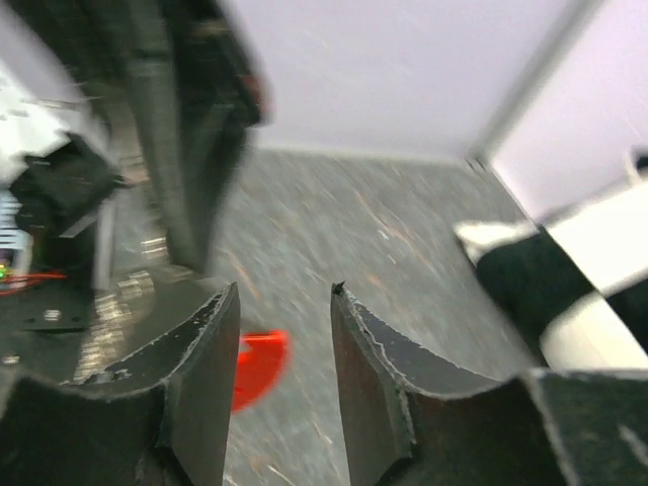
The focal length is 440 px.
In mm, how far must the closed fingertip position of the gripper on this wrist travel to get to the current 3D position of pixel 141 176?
69

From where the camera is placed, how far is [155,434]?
56mm

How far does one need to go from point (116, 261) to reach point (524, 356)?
52.6 cm

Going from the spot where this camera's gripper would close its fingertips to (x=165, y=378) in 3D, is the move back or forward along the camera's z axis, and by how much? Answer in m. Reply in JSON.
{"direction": "back", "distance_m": 0.078}

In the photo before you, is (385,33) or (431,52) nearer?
(385,33)

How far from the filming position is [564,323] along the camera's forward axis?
0.510 metres

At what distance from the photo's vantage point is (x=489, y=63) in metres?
0.802

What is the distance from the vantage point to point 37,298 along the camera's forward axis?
422 mm

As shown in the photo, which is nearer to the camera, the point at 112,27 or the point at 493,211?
the point at 112,27

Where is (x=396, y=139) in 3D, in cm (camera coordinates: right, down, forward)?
(14.1, -20.6, 88.2)

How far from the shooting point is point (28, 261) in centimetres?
44.6

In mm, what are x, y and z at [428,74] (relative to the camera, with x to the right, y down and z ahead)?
(183, -297, 787)

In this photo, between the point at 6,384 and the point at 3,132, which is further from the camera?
the point at 3,132

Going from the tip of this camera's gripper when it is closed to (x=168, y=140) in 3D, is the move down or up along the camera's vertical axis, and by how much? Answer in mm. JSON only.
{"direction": "up", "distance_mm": 55}

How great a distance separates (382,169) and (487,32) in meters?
0.282

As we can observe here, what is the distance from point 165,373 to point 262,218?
544 millimetres

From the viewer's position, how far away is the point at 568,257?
0.525 m

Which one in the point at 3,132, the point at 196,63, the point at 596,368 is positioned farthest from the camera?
the point at 596,368

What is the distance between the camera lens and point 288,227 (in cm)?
61.7

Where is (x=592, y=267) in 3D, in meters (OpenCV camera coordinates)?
(0.294, 0.027, 0.503)

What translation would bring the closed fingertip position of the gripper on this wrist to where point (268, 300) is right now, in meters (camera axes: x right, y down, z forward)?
(-0.054, 0.051, 0.374)

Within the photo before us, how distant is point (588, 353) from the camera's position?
485 millimetres

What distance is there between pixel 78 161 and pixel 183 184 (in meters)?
0.291

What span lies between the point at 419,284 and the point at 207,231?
0.488 m

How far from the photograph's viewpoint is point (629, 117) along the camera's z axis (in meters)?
0.698

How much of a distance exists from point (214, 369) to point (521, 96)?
91.0 cm

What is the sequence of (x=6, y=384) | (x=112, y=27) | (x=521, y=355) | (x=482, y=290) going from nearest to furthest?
1. (x=6, y=384)
2. (x=112, y=27)
3. (x=521, y=355)
4. (x=482, y=290)
